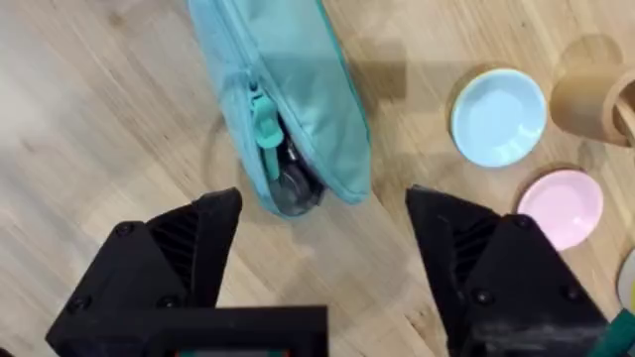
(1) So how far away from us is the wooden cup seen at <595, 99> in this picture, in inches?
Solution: about 10.4 inches
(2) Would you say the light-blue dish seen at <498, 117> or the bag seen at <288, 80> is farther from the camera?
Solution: the light-blue dish
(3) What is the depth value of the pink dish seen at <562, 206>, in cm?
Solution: about 33.3 centimetres
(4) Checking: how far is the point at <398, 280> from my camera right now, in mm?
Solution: about 354 millimetres
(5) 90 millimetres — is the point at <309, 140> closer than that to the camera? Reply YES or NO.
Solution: NO
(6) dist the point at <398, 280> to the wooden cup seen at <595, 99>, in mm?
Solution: about 221 millimetres
